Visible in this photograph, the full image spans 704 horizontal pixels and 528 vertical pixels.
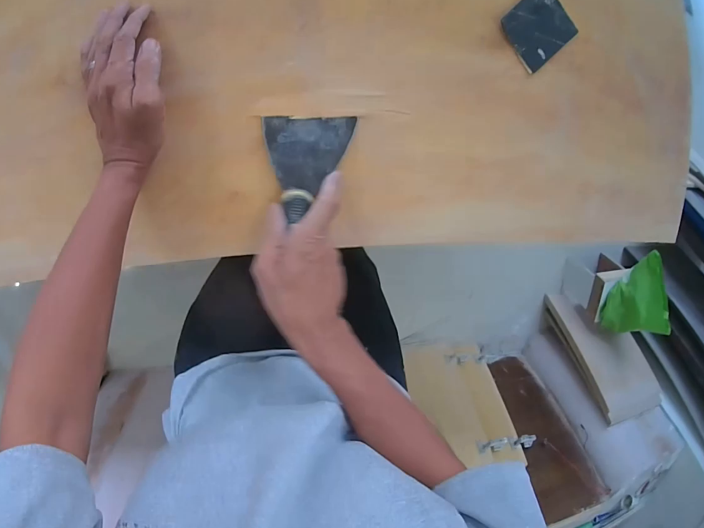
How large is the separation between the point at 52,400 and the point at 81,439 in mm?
39

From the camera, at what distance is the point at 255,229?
39.8cm

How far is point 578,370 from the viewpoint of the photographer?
53.61 inches

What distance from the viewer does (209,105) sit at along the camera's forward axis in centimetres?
35.5

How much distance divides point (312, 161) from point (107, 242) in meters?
0.211

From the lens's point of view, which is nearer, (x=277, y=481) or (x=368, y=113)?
(x=277, y=481)

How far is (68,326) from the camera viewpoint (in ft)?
0.763

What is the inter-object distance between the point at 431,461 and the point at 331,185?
287 mm

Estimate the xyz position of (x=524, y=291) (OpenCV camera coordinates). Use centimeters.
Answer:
(77.6, 10.0, 157.9)

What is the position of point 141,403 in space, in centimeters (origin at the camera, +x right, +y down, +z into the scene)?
(-79.1, 52.9, 122.2)

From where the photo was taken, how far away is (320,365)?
0.351 metres

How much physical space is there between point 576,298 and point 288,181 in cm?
147.1

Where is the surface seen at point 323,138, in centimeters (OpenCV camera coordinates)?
(-2.5, -12.6, 37.0)

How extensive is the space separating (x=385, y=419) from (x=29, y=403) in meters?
0.311

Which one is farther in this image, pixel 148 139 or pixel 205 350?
pixel 205 350

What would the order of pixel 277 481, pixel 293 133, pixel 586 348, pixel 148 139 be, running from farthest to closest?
pixel 586 348 > pixel 293 133 > pixel 148 139 > pixel 277 481

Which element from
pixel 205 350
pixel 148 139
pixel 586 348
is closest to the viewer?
pixel 148 139

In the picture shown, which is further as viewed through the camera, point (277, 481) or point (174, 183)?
point (174, 183)

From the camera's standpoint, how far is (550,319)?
150.9 cm

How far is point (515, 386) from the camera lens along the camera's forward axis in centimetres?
143.3

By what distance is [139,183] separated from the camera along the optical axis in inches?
12.08

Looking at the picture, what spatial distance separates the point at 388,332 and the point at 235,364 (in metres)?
0.278

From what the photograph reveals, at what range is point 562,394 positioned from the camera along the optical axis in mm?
1392
